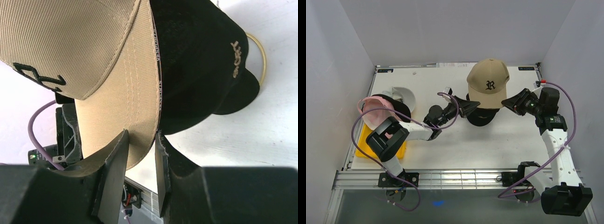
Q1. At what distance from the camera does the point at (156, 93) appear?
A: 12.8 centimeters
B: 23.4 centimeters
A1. A

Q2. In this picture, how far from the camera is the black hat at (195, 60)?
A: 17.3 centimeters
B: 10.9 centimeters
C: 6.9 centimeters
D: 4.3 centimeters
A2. A

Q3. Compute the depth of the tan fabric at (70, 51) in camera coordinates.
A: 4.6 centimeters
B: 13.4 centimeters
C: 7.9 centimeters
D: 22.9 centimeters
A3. B

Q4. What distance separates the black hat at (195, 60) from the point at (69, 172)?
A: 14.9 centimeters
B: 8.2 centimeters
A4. A

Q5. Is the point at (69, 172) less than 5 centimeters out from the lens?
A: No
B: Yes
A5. A

